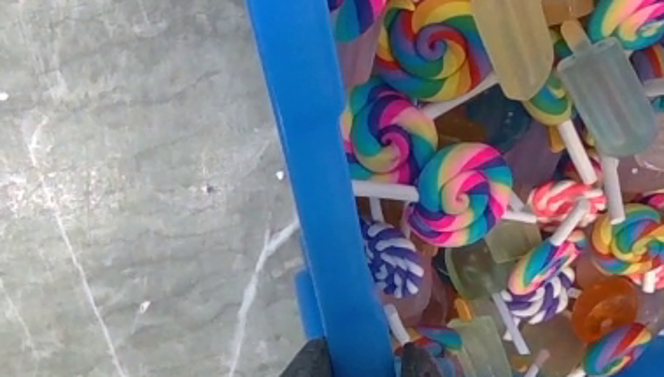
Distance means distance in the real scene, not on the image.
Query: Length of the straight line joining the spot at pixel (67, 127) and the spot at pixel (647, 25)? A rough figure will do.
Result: 16 centimetres.
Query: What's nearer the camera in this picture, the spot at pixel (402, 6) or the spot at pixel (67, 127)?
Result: The spot at pixel (402, 6).
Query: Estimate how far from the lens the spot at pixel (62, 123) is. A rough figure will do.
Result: 22 centimetres.
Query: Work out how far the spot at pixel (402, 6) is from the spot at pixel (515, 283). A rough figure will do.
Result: 9 centimetres.
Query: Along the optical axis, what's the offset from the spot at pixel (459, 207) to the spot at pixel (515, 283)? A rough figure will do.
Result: 4 centimetres.
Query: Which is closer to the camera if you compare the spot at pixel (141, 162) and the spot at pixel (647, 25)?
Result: The spot at pixel (647, 25).
